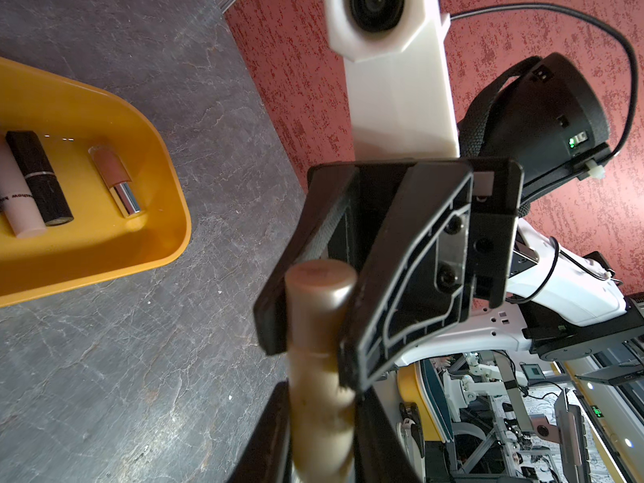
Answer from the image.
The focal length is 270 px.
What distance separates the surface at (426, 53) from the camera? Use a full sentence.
Along the camera's viewing axis, the surface at (426, 53) is 10.4 centimetres out.
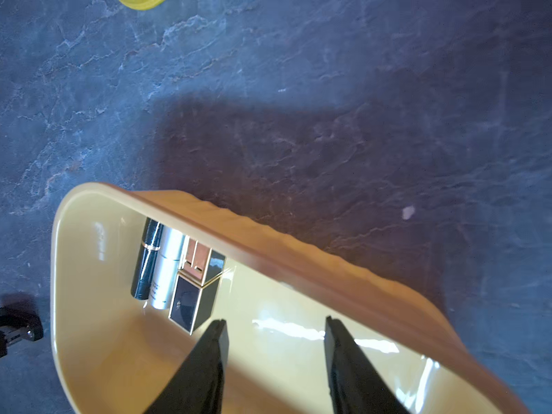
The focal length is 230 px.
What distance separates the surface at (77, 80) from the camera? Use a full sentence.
Along the camera's viewing axis, the surface at (77, 80) is 21.0 centimetres out.
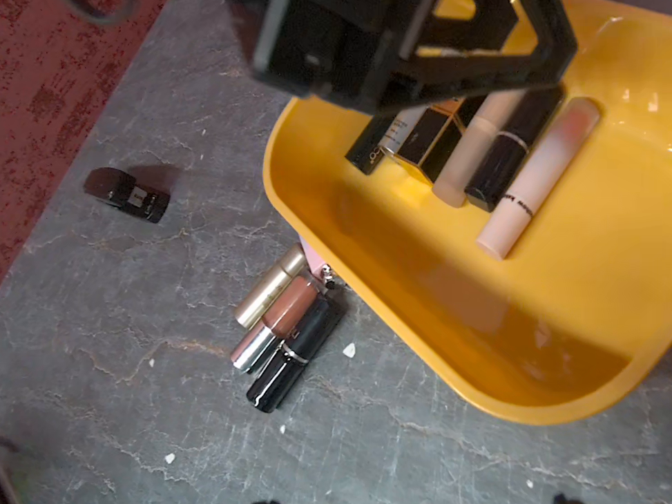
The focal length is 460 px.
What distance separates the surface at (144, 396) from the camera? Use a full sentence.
Along the camera's viewing axis, the surface at (144, 396) is 39.4 centimetres out.
